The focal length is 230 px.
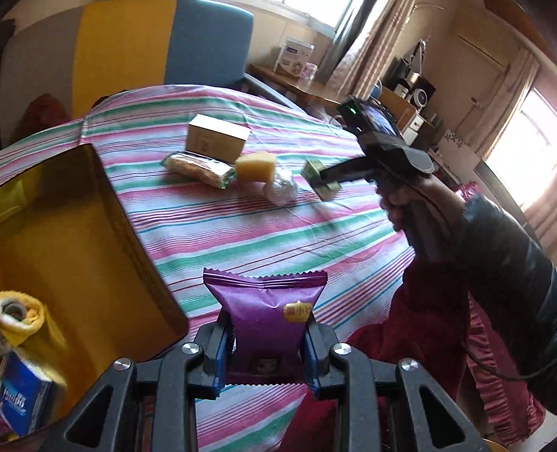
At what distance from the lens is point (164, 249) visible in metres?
0.218

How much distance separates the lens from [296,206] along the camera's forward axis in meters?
0.356

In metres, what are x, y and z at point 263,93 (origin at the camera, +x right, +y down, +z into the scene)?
(-0.054, -0.549, 0.839)

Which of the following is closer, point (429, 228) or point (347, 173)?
point (429, 228)

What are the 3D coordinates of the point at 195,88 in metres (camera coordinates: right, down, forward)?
(-0.178, -0.311, 0.423)

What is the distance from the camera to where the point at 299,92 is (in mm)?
928

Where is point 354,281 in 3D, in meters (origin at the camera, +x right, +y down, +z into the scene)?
(0.103, 0.073, 0.289)

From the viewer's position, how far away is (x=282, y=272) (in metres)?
0.259

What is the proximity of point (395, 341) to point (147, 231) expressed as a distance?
293 millimetres

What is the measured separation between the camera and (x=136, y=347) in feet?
0.480

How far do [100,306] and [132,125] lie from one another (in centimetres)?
34.3

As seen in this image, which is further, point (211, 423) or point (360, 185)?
point (360, 185)

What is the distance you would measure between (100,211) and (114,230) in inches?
1.58

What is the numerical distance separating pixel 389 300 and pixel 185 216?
0.969ft

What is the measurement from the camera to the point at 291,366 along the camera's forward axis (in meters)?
0.088

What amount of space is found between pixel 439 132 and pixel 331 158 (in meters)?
2.687

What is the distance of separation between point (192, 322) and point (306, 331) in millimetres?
133

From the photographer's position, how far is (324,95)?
1.075 meters

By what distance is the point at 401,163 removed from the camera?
207 mm

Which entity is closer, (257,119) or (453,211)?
(453,211)

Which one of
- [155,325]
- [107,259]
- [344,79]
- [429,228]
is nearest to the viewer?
[155,325]

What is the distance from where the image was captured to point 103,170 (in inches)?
7.42

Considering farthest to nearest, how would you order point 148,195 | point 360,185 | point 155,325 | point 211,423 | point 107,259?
1. point 360,185
2. point 148,195
3. point 107,259
4. point 155,325
5. point 211,423
